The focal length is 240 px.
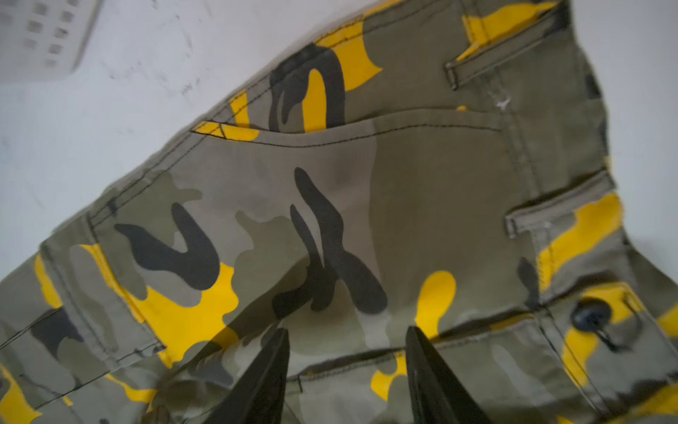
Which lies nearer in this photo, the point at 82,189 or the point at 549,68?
the point at 549,68

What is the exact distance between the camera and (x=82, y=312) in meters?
0.188

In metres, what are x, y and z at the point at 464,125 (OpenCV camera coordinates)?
(0.059, -0.038, 0.119)

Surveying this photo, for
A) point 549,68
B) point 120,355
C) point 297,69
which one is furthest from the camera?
point 120,355

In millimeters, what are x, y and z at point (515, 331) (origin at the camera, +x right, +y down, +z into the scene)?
(96, 66, 134)

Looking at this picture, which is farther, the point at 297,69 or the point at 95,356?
the point at 95,356

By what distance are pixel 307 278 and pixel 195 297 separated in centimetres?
8.7

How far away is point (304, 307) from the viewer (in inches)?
6.23

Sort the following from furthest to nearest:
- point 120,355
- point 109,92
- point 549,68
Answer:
point 120,355 → point 109,92 → point 549,68

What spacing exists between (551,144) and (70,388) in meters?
0.398

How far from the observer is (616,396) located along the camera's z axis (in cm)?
12.7

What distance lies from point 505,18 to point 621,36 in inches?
2.23

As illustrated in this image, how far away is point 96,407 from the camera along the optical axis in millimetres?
211

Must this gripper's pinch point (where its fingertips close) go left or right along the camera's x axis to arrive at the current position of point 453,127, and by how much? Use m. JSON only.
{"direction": "right", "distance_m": 0.056}

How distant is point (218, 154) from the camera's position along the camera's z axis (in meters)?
0.156

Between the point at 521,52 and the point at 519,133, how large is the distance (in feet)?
0.115

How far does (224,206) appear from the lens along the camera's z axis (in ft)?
0.516

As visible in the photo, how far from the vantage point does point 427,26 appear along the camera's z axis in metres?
0.117

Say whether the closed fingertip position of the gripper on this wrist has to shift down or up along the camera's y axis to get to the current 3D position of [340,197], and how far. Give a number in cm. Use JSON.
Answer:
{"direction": "up", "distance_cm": 5.5}

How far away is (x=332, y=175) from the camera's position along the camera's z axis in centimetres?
14.0

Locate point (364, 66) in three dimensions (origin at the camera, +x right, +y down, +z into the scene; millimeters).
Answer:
(10, -70, 128)

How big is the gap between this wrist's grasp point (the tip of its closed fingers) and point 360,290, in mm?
56

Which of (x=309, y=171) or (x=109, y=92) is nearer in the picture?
(x=309, y=171)

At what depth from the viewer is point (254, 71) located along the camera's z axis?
145 millimetres

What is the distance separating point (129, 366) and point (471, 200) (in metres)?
0.281

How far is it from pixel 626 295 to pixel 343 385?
0.548ft

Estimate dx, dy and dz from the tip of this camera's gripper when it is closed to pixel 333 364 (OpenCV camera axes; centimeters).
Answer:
(-0.7, 4.9, 6.6)
